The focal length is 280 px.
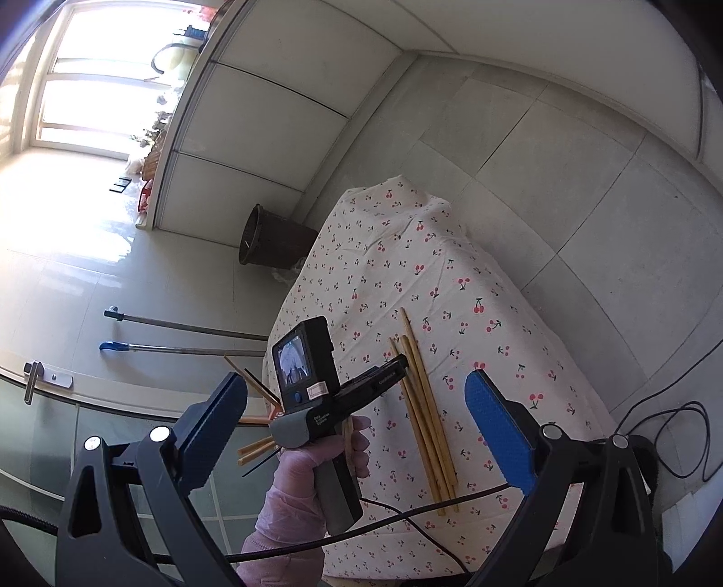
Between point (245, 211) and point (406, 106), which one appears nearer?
point (406, 106)

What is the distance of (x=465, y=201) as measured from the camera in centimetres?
62.4

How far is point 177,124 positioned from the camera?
760 mm

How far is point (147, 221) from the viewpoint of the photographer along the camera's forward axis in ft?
3.29

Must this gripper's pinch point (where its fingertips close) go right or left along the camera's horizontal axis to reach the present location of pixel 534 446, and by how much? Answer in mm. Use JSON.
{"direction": "right", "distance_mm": 53}

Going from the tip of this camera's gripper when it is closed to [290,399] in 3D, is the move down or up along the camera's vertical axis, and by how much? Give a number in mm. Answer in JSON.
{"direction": "down", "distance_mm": 68}

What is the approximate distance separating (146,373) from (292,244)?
746 mm

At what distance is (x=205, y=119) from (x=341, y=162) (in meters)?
0.64

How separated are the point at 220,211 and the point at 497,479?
4.395 feet

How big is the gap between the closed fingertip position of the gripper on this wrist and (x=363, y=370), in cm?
30.1

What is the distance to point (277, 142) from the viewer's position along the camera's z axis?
99.6 centimetres

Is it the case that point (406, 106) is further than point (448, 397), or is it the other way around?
point (406, 106)

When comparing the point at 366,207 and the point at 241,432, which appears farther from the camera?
the point at 241,432

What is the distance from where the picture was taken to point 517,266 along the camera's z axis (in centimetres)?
49.7

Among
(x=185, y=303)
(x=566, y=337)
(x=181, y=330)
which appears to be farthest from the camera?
(x=185, y=303)

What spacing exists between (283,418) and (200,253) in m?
1.17

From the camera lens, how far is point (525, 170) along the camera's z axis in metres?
0.49

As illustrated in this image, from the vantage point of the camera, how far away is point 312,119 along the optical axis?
0.97m

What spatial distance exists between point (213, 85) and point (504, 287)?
114.0cm

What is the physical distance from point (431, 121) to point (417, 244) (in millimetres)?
651

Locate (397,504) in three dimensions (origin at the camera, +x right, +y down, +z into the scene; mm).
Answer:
(57, 287, 307)

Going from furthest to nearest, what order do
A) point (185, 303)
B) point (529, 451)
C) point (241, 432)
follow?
point (185, 303) > point (241, 432) > point (529, 451)

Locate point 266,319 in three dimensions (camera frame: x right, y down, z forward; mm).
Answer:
(-375, 88, 1118)

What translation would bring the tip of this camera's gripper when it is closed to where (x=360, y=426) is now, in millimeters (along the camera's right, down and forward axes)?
(3, 99, 142)

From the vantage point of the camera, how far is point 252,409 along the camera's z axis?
70.2cm

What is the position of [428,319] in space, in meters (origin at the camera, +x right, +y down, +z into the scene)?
(0.089, 0.026, 0.340)

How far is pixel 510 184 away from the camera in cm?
52.3
